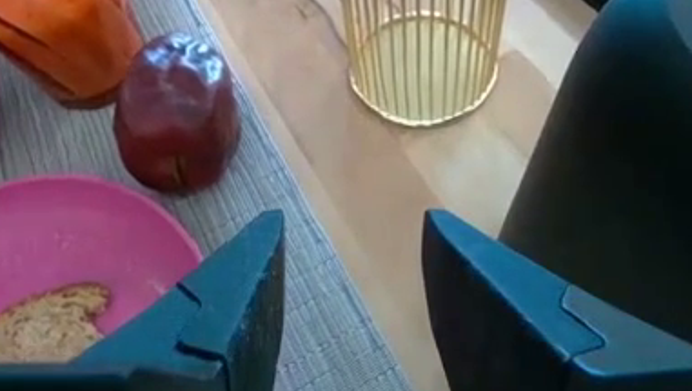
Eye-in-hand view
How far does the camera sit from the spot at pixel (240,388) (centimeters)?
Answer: Roughly 6.5 cm.
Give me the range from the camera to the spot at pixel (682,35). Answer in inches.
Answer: Roughly 4.7 in.
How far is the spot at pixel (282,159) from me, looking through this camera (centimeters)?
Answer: Roughly 31.1 cm.
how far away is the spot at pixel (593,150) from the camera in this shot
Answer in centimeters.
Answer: Roughly 14.8 cm.
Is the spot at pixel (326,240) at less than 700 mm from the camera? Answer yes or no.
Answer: Yes.
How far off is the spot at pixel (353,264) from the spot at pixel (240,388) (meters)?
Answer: Roughly 0.218 m.
